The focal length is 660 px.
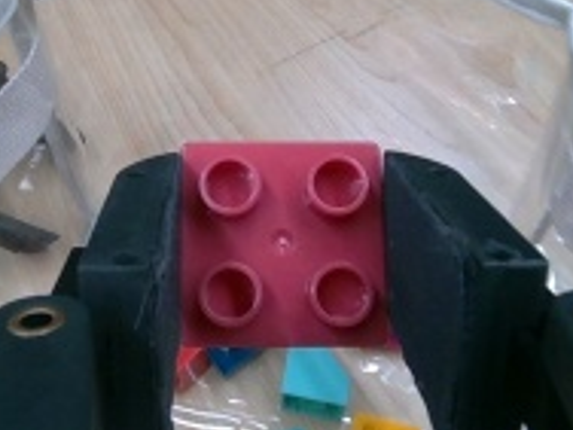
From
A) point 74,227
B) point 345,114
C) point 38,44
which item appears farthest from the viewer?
point 345,114

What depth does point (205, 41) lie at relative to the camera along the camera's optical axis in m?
0.462

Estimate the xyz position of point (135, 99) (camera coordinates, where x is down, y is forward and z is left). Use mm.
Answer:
(-79, 438, 102)

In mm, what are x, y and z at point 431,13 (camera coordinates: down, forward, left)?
(-145, 476, -103)

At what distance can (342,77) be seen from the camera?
447 millimetres

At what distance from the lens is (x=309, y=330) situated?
11.2cm

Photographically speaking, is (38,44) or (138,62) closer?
(38,44)

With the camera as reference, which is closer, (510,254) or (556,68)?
(510,254)

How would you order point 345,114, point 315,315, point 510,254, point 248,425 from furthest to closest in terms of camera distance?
1. point 345,114
2. point 248,425
3. point 315,315
4. point 510,254

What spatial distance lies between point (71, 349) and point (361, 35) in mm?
432

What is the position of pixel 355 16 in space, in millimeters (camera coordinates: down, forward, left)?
(-143, 474, -49)

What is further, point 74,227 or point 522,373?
point 74,227

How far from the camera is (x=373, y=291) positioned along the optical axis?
4.32 inches

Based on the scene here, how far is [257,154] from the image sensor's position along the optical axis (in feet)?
0.378

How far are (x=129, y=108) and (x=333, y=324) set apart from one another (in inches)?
14.05

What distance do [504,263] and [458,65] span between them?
1.328 ft

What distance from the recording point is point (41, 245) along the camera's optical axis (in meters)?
0.372

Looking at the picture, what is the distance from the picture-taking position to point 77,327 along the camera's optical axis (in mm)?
68

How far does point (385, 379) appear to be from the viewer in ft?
1.162

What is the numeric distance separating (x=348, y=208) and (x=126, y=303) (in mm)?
47

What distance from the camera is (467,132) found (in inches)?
16.88

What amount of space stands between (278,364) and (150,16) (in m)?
0.270
